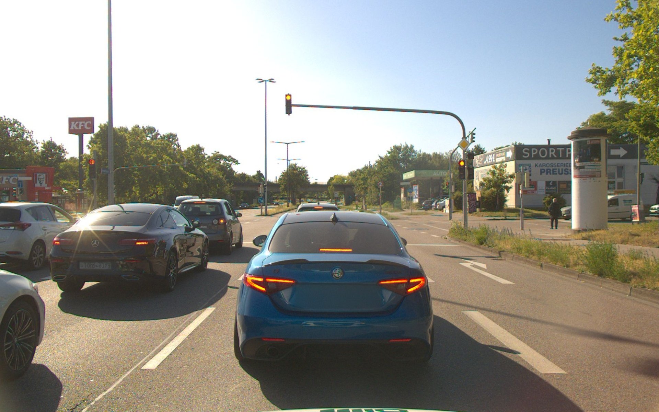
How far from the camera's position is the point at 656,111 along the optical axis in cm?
1825

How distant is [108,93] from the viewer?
25406 mm

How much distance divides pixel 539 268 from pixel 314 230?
403 inches

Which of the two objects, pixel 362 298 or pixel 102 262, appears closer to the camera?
pixel 362 298

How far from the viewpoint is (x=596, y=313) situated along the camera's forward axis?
8097 mm

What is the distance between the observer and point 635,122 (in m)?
17.6

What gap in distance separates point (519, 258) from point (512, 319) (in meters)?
8.59

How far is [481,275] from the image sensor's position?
40.0 feet

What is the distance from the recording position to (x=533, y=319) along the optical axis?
7592 millimetres

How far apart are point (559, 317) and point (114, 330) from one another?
234 inches

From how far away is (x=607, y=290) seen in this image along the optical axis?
33.8 ft

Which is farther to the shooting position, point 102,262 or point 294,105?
point 294,105

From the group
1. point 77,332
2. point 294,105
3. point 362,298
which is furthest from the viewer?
point 294,105

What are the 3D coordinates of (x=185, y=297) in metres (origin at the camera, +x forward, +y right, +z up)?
(8.84, -2.38, -1.45)

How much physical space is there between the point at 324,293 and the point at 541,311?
15.6 ft

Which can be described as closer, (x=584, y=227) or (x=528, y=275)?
(x=528, y=275)

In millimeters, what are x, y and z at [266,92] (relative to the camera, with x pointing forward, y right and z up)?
(61328, -7585, 11642)

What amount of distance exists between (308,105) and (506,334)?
19077 mm

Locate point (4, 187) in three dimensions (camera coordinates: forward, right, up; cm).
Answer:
(7223, -4306, 191)

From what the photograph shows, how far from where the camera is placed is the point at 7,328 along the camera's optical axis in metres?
4.58

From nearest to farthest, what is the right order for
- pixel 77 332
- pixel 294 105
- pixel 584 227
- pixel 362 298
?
1. pixel 362 298
2. pixel 77 332
3. pixel 584 227
4. pixel 294 105

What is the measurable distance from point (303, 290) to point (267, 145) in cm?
5747

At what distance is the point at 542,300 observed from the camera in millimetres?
9108
